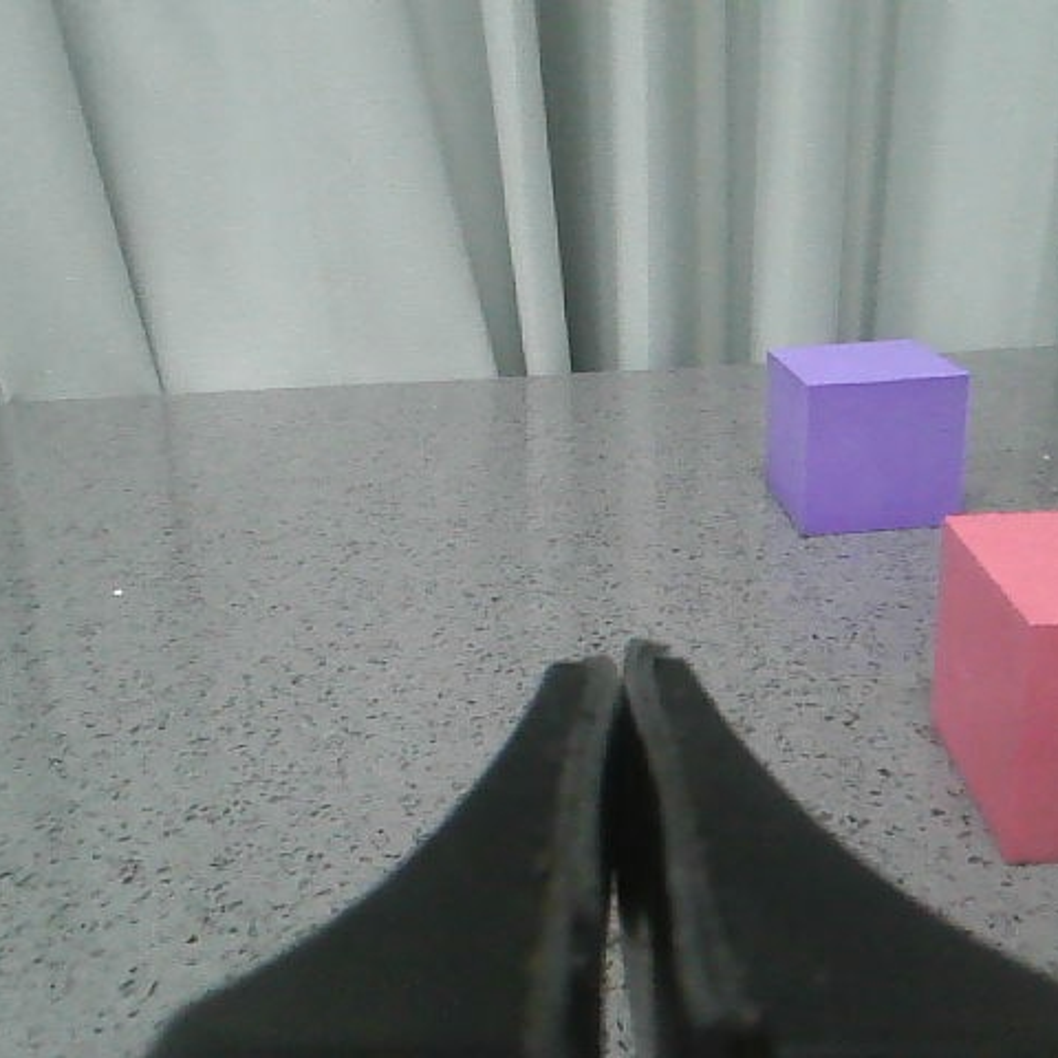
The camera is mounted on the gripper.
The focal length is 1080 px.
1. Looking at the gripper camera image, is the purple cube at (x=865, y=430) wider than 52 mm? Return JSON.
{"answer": true}
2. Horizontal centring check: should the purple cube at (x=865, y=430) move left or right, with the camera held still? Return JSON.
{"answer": "left"}
